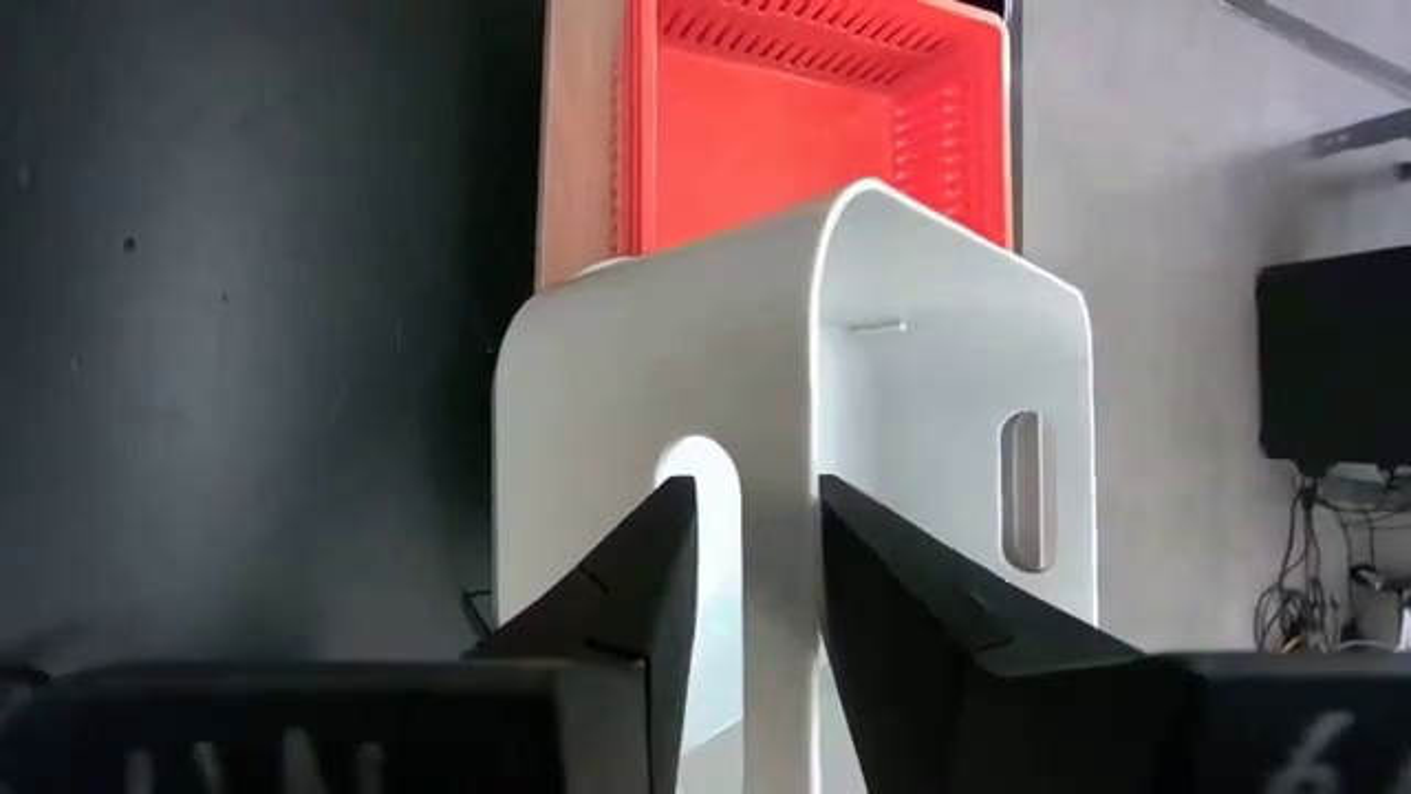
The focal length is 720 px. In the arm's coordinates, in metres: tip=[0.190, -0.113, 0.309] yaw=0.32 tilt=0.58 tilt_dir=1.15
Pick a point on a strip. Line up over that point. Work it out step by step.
Strip: at (761, 519)
Spot straight below the gripper: (769, 520)
Error right in the picture ~ -0.003 m
Error up in the picture ~ 0.000 m
Picture right, in the arm's axes = (cos(yaw), sin(yaw)) = (cos(0.32), sin(0.32)) = (0.949, 0.315)
Picture up, in the arm's axes = (-sin(yaw), cos(yaw)) = (-0.315, 0.949)
Move = error right * picture right + error up * picture up = -0.003 * (0.949, 0.315) + 0.000 * (-0.315, 0.949) = (-0.003, -0.001) m
Target = tip + move = (0.190, -0.113) + (-0.003, -0.001) = (0.187, -0.114) m
Distance to move = sqrt((-0.003)**2 + (-0.001)**2) = 0.003 m
Lined up to begin with (within 0.02 m)? 0.003 < 0.02, so yes
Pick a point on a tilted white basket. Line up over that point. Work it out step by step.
Tilted white basket: at (927, 376)
Spot straight below the gripper: (769, 520)
Error right in the picture ~ 0.104 m
Error up in the picture ~ 0.032 m
Picture right, in the arm's axes = (cos(yaw), sin(yaw)) = (cos(0.32), sin(0.32)) = (0.949, 0.315)
Picture up, in the arm's axes = (-sin(yaw), cos(yaw)) = (-0.315, 0.949)
Move = error right * picture right + error up * picture up = 0.104 * (0.949, 0.315) + 0.032 * (-0.315, 0.949) = (0.089, 0.063) m
Target = tip + move = (0.190, -0.113) + (0.089, 0.063) = (0.279, -0.050) m
Distance to move = sqrt(0.089**2 + 0.063**2) = 0.109 m
Lined up to begin with (within 0.02 m)? 0.109 >= 0.02, so no
